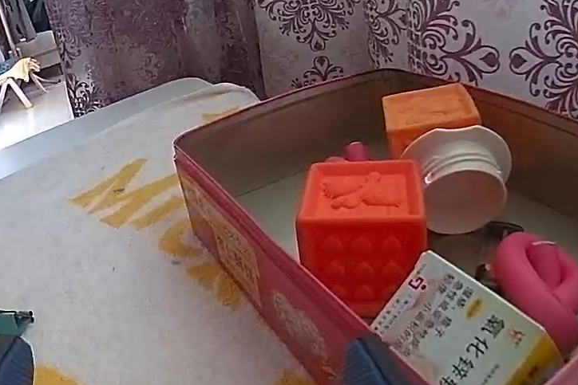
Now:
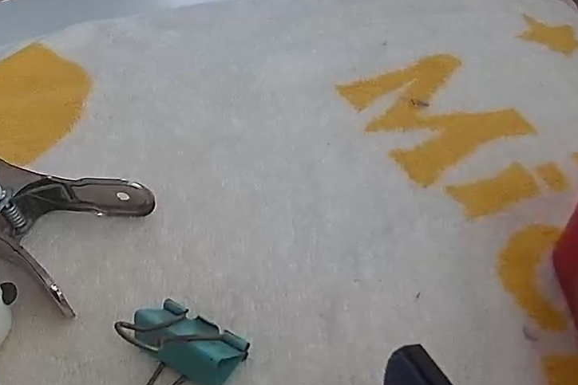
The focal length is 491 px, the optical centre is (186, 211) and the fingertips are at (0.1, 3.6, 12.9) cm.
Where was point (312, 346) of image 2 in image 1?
[63, 305]
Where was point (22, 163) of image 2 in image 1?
out of view
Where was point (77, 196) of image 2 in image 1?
out of view
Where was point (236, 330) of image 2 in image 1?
[25, 309]
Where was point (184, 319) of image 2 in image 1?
[0, 312]
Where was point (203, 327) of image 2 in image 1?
[11, 312]
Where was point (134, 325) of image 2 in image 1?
out of view
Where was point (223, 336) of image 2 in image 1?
[20, 312]
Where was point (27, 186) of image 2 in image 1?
out of view
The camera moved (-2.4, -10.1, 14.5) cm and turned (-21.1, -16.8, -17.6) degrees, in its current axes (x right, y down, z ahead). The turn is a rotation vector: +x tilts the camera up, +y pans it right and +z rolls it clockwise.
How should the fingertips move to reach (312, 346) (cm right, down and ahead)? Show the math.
Match in image 1: (63, 305)
Lens distortion: small
Corrected for the turn = (63, 305) rotated by (21.1, 16.8, 17.6) degrees = (214, 105)
Shift in y = 105 − 346 = -241 px
Pixels from centre = 105 − 211 = -106 px
Depth = (focal length × move down − pixels from centre × move ahead) ÷ shift = (491 × (-10.1) − (-106) × 14.5) ÷ (-241) = (-4959.1 − (-1537)) ÷ (-241) = -3422.1 ÷ (-241) = 14.2 cm
Right of the camera ≈ 3.8 cm
Down from the camera ≈ 4.1 cm
From the fingertips = (right, down, depth) − fingertips = (3.8, 4.1, 14.2) − (0.1, 3.6, 12.9) = (3.7, 0.5, 1.3) cm
Between the fingers? maybe
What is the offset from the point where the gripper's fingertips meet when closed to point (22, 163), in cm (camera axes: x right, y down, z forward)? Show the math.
Match in image 1: out of view, so can't triangulate
Estimated depth ≈ 23.4 cm
Right of the camera ≈ -8.1 cm
Down from the camera ≈ -2.4 cm
From the fingertips = (right, down, depth) − fingertips = (-8.1, -2.4, 23.4) − (0.1, 3.6, 12.9) = (-8.2, -6.0, 10.5) cm
Between the fingers? no
